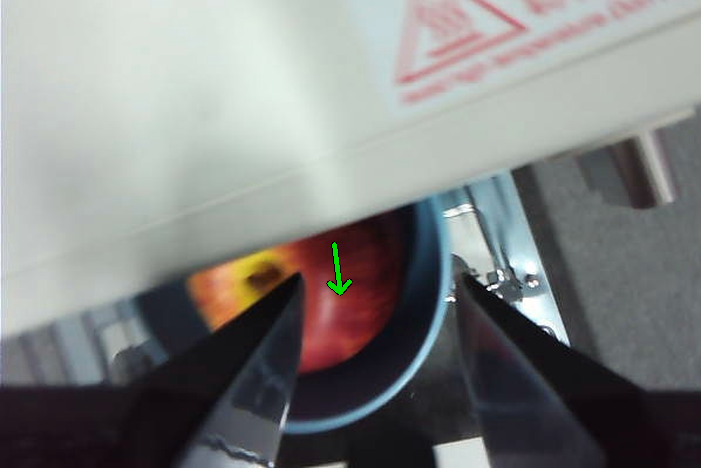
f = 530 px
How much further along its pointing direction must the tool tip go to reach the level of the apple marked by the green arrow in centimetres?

2.5 cm

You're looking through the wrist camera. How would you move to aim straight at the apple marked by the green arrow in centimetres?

1.3 cm to the left, then 1.8 cm down

